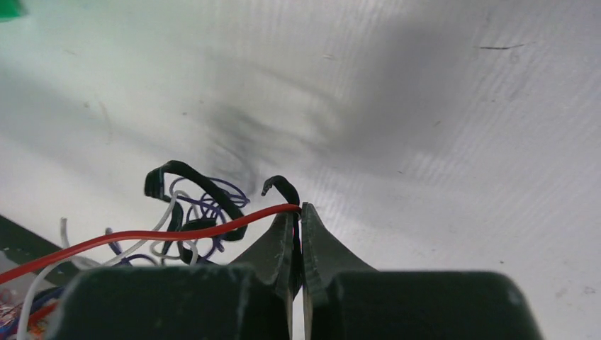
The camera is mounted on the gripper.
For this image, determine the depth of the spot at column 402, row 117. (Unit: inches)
5.5 in
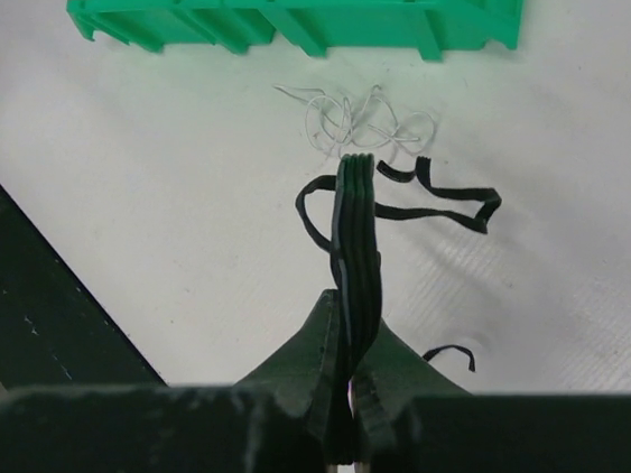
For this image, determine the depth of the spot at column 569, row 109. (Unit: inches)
11.6 in
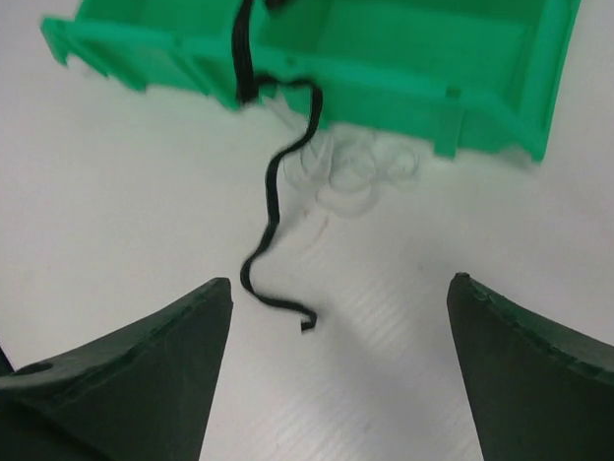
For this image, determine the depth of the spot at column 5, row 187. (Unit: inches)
14.5 in
